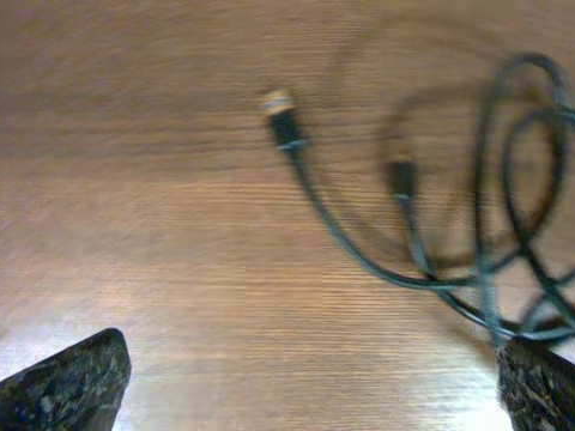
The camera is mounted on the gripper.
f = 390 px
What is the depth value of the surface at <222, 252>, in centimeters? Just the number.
21.6
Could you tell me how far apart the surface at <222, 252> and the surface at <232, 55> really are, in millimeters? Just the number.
107
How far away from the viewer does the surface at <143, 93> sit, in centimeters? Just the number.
21.8
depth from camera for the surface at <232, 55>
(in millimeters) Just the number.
214
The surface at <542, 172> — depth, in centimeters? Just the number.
20.3
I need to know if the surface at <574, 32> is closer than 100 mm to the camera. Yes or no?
no
